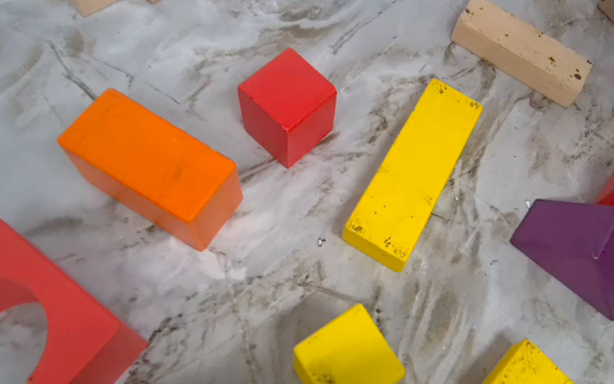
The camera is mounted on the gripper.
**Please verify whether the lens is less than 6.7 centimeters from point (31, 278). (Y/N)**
N

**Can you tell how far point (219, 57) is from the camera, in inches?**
9.6 inches

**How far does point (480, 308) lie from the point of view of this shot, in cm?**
18.8 centimeters

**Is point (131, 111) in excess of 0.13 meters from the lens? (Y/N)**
Y

